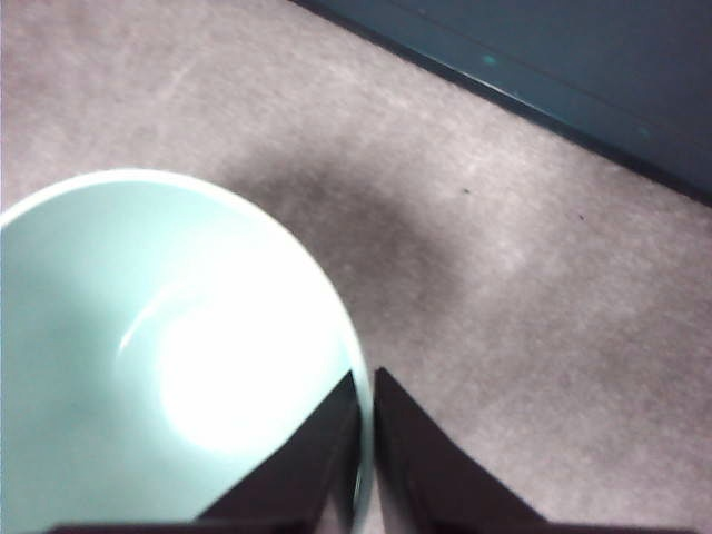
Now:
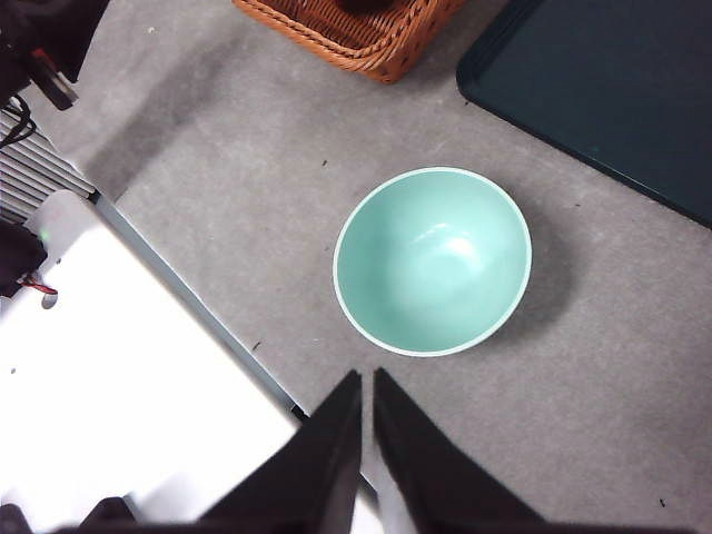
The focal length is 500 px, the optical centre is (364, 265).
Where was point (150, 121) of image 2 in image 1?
out of view
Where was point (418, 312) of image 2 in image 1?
[181, 459]
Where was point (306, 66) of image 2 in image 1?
out of view
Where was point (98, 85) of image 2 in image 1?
out of view
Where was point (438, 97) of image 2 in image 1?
out of view
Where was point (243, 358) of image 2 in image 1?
out of view
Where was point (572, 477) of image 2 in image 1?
out of view
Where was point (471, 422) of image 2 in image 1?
out of view
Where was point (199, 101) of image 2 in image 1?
out of view
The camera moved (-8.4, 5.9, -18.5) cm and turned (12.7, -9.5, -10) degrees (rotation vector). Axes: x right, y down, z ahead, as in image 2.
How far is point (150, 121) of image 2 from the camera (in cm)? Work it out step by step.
Match in image 1: out of view, so can't triangulate
Depth by eye ≈ 50.2 cm
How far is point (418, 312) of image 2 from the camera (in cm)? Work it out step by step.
Match in image 1: (181, 459)
Lens distortion: small
With the camera's turn undone = (181, 459) rotated by (-12.7, 9.5, 10) degrees = (214, 554)
Shift in y = 554 − 312 = 242 px
Pixels from centre = 554 − 265 = 289 px
Depth = (focal length × move down − pixels from centre × move ahead) / shift = (500 × 5.9 − 289 × (-18.5)) / 242 = (2950 − (-5346.5)) / 242 = 8296.5 / 242 = 34.3 cm
